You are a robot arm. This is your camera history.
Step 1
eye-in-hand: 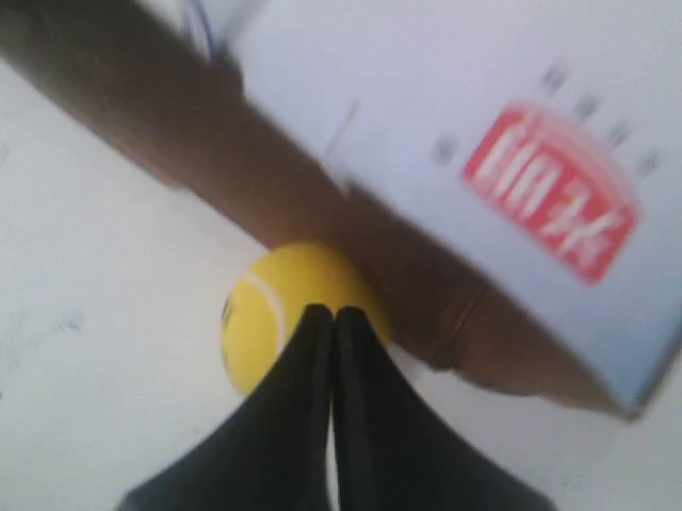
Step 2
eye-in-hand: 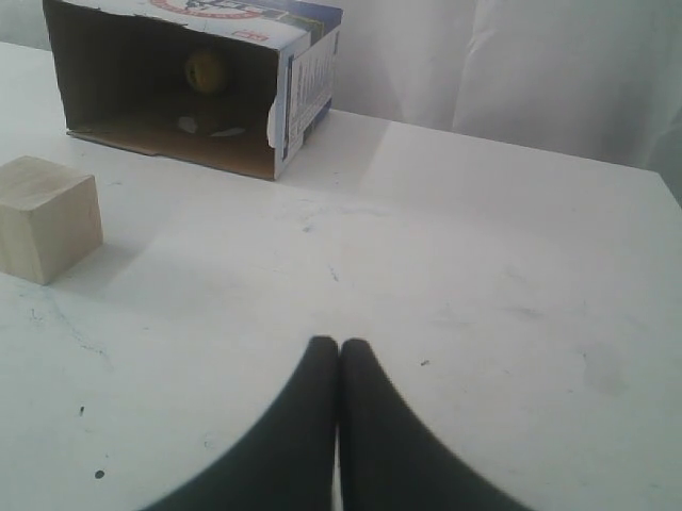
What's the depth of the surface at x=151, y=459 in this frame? approximately 27.8 cm
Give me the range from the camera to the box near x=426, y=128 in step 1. approximately 9.1 cm
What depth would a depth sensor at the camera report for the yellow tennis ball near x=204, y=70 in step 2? approximately 67.3 cm
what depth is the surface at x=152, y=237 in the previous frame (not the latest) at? approximately 21.8 cm
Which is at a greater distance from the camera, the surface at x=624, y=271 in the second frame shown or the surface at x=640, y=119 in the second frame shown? the surface at x=640, y=119 in the second frame shown
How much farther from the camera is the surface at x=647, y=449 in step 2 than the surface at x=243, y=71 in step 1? 23.3 cm
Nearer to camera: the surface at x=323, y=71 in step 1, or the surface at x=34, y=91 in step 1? the surface at x=323, y=71 in step 1
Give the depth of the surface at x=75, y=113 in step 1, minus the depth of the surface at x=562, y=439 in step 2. -9.8 cm
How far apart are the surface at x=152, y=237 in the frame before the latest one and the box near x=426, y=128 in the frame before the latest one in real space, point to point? approximately 15.9 cm
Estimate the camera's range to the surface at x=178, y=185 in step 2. approximately 51.1 cm
